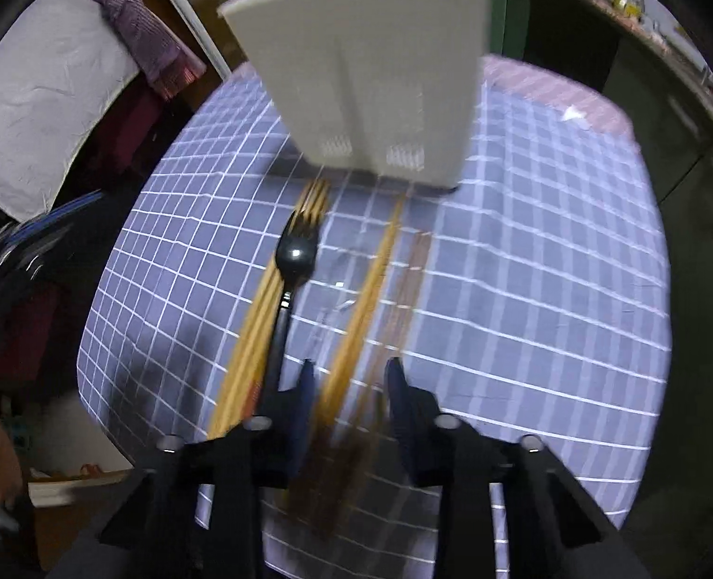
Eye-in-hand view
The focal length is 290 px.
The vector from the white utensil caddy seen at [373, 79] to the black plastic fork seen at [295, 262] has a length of 127 millimetres.
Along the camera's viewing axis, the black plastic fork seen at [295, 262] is 192 millimetres out.
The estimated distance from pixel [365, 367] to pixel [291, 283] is 76 millimetres.
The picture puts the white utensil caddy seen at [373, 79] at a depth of 127 millimetres.
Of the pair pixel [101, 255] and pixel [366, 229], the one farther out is pixel [101, 255].
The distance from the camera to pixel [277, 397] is 94 millimetres.
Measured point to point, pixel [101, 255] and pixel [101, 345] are 1515 millimetres apart.
